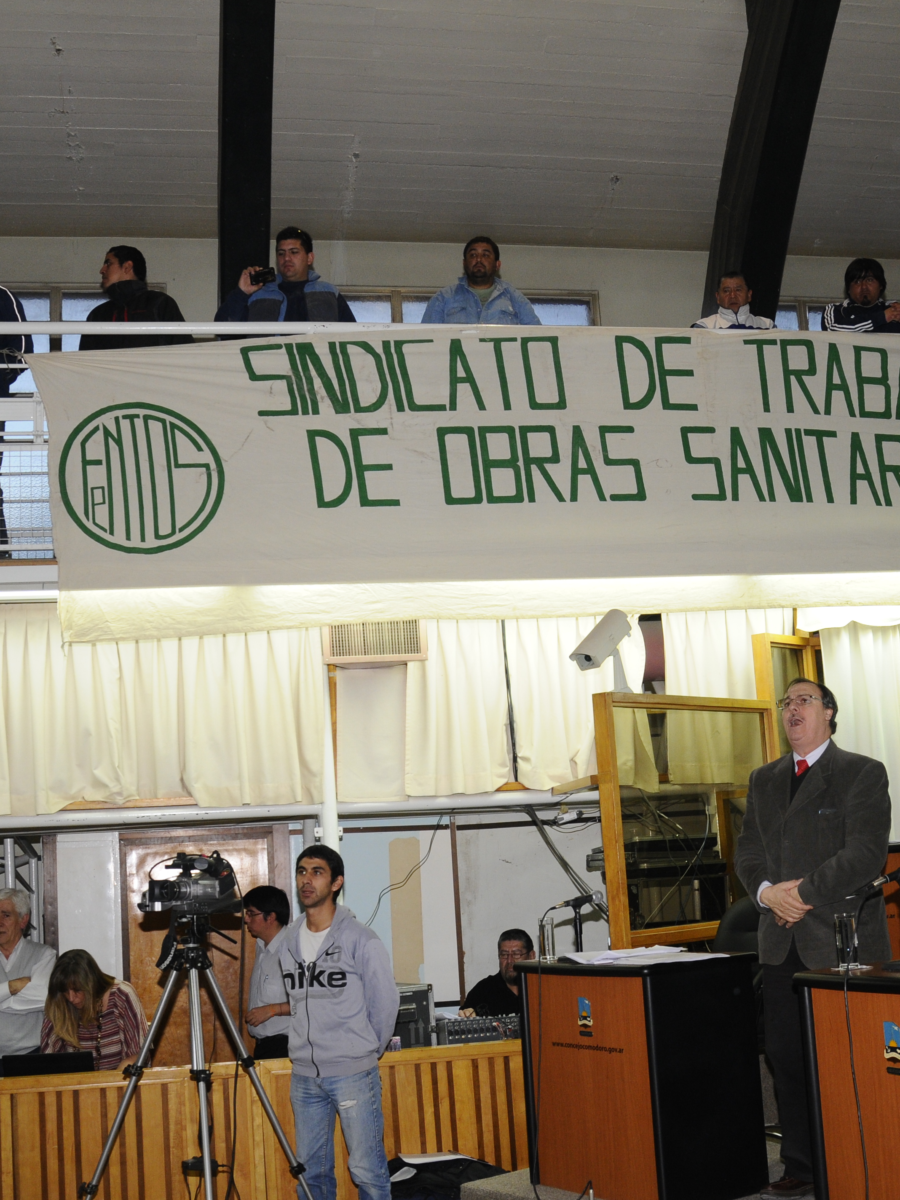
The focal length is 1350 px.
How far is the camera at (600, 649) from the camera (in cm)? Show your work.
Opposite edges: (615, 608), (615, 691)
Physical size ≈ 34.5 cm
Size in pixels = 691 − 608 = 83 px
Depth = focal length × physical size ÷ size in pixels = 1350 × 34.5 ÷ 83 = 561.1 cm
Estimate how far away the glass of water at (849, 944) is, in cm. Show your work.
Opposite edges: (843, 912), (849, 970)
Physical size ≈ 15.8 cm
Size in pixels = √((849 − 843)² + (970 − 912)²) = 58 px
Depth = focal length × physical size ÷ size in pixels = 1350 × 15.8 ÷ 58 = 367.8 cm
